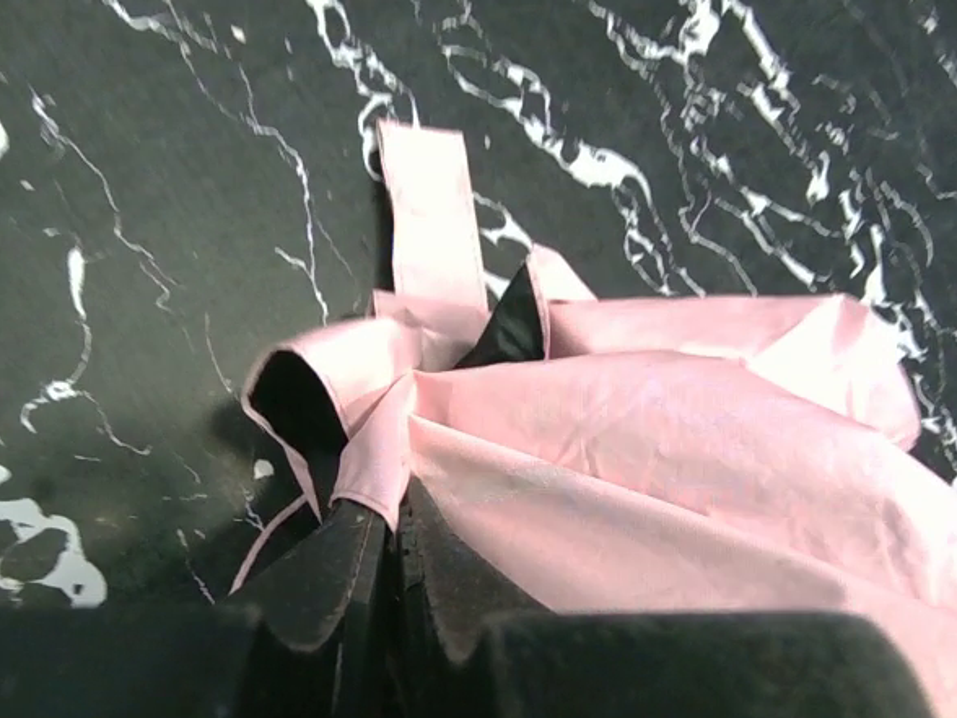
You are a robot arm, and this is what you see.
By my estimate, the pink strap at (440, 269) is 22.2 cm from the camera.
At its longest, the pink strap at (440, 269) measures roughly 5.7 cm.
